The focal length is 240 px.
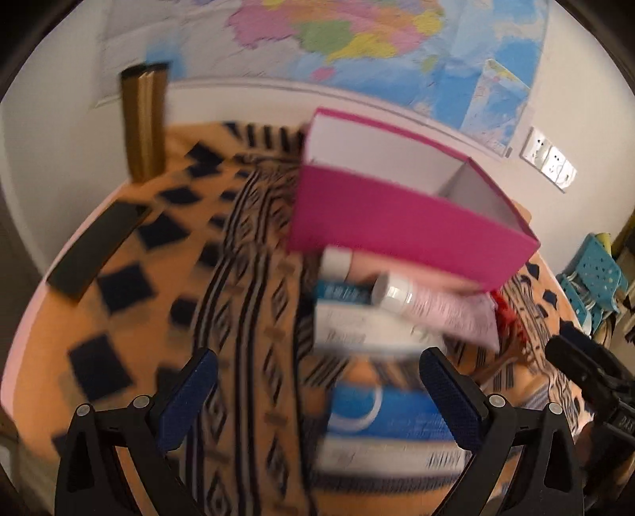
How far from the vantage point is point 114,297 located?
6.58 inches

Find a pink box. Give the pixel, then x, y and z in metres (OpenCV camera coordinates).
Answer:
(401,226), at (0.075, -0.047, 0.208)

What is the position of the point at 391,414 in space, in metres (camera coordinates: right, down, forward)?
(0.048, 0.089, 0.138)

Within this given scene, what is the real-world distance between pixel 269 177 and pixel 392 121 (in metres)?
0.245

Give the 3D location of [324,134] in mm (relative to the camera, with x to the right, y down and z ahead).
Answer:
(9, -238, 353)

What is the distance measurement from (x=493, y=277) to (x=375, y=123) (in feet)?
0.963

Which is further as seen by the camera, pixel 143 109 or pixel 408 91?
pixel 408 91

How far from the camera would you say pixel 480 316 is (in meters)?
0.197

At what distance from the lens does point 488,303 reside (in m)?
0.244

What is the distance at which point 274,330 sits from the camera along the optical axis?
190mm

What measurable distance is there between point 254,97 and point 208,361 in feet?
1.405

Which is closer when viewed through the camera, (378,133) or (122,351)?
(122,351)

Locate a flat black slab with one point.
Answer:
[95, 250]

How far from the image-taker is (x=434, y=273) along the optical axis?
0.700ft

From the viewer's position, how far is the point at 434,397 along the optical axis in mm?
89

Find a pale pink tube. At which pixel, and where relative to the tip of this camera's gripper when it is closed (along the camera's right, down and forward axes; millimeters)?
[445, 310], offset (107, -9, 54)

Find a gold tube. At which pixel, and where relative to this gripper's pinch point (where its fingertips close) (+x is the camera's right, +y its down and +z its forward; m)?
[145, 119], offset (-0.250, -0.266, 0.099)

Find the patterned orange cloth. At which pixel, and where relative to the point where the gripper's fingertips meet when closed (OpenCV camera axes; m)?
[167, 302], offset (-0.130, -0.015, 0.051)

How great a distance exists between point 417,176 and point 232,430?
1.521 feet

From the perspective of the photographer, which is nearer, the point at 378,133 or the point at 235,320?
the point at 235,320

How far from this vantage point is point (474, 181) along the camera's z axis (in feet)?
1.117

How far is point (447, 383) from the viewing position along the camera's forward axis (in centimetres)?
8.0
